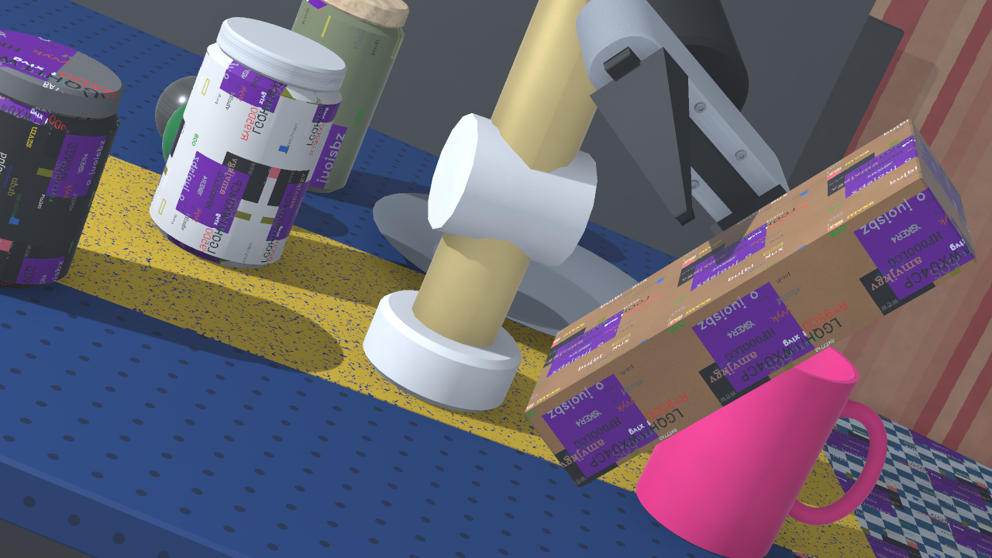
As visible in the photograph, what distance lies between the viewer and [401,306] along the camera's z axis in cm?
96.1

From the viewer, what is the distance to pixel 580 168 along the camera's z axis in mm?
928

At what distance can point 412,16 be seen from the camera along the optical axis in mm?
1471

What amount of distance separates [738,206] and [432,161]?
702mm

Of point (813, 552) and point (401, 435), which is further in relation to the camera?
point (813, 552)

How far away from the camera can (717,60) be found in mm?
738

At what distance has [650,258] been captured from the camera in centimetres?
141.7

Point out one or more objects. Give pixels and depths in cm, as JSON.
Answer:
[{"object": "box", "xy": [752, 304], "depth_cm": 60.4}, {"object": "mug", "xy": [759, 460], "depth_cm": 89.0}]

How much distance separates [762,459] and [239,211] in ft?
1.124

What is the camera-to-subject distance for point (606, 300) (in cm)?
123.1

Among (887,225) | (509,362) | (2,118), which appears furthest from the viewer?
(509,362)

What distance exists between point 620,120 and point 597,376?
0.114 m

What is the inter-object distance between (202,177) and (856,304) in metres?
0.499

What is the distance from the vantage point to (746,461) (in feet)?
2.923

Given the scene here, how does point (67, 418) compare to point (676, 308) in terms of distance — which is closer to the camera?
point (676, 308)

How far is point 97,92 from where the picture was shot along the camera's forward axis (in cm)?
83.4

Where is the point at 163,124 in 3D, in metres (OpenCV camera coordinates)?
(-0.230, -0.107, 1.147)

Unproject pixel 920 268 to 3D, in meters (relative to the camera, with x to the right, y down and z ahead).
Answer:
(0.151, -0.004, 0.587)
